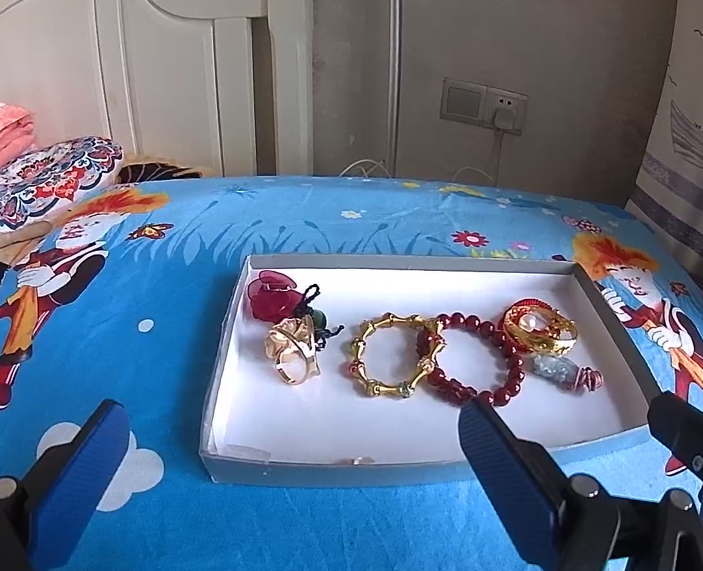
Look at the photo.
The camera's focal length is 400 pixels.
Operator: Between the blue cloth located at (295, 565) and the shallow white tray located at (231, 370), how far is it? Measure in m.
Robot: Approx. 0.121 m.
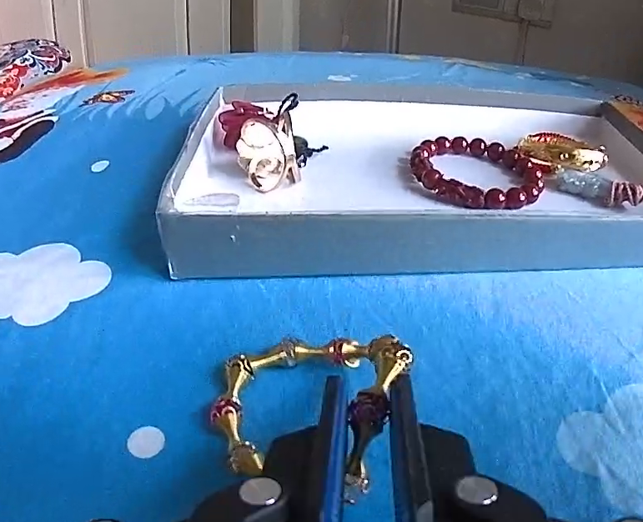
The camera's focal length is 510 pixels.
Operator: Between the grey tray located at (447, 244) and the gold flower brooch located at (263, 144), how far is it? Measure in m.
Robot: Approx. 0.116 m.
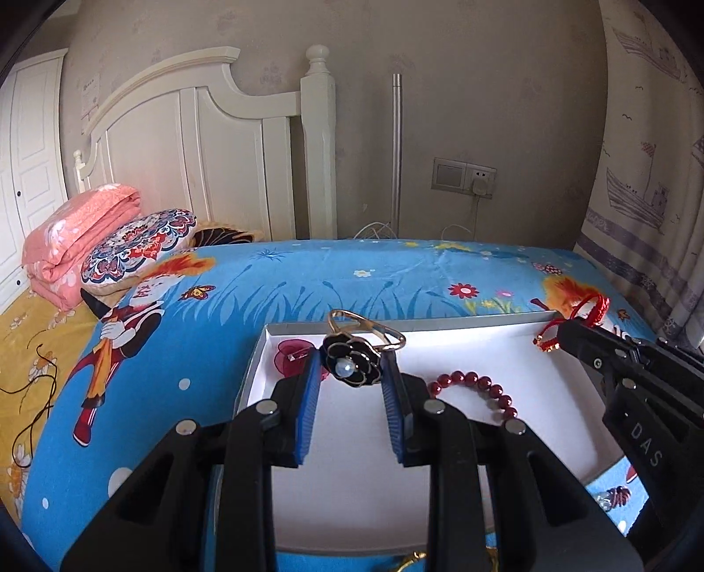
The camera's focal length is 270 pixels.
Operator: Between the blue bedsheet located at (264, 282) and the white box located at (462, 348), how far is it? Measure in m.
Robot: Approx. 0.235 m.
